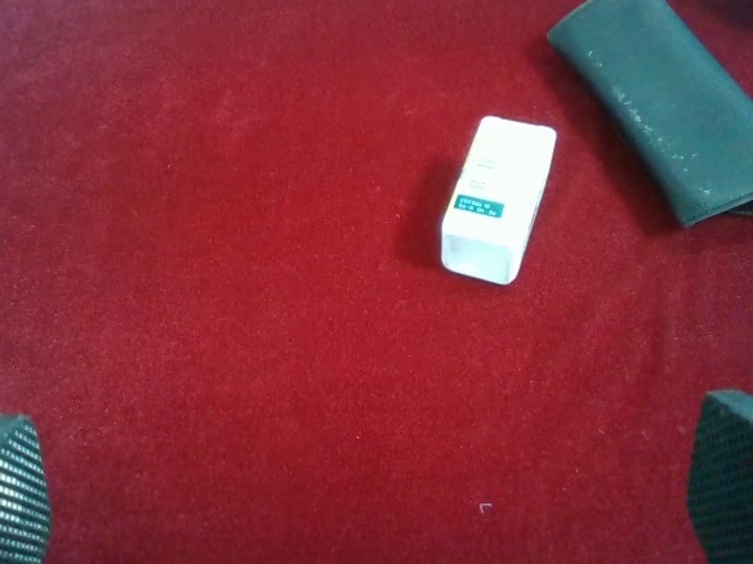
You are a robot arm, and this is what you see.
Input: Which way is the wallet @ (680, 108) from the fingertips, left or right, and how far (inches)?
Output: right 7.2 inches
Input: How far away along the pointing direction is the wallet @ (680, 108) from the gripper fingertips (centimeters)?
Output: 33.1 centimeters
